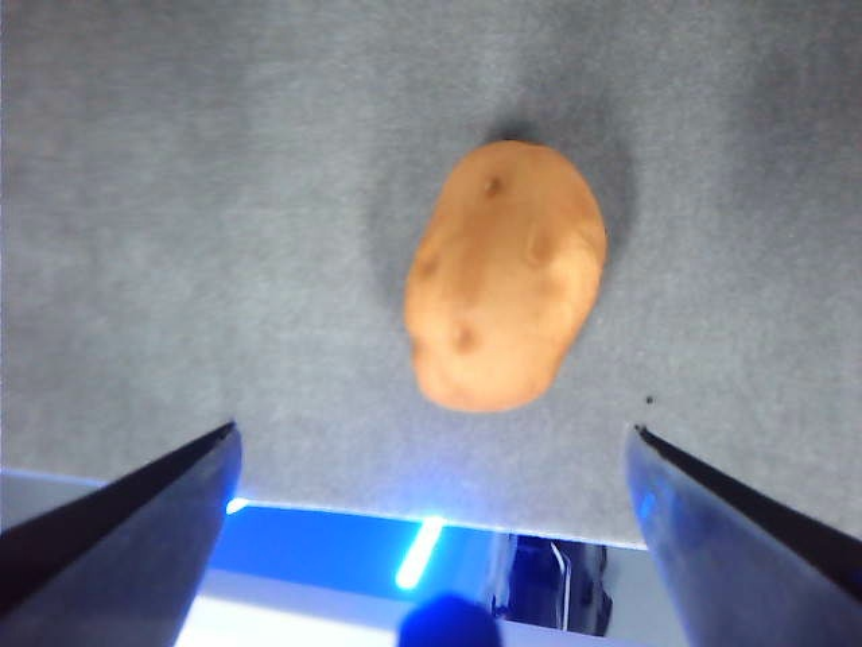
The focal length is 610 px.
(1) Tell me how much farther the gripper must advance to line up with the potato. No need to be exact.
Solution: The gripper's remaining advance to be level with the potato is 6 cm.
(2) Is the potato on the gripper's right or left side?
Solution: In this image, the potato sits on the gripper's right.
